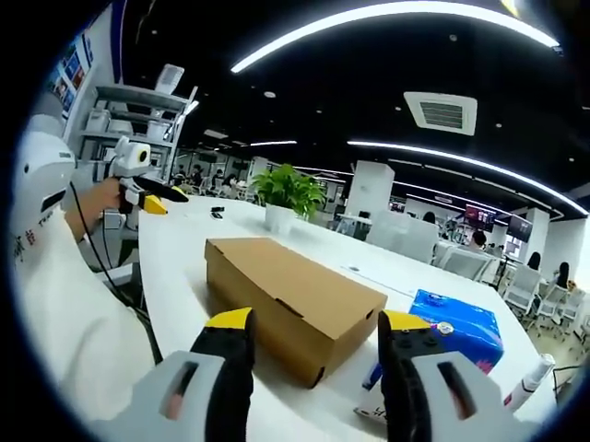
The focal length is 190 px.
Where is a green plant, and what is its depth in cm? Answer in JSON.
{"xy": [283, 188], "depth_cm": 85.8}
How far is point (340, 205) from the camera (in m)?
5.143
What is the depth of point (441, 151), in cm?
304.7
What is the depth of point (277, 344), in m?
0.203
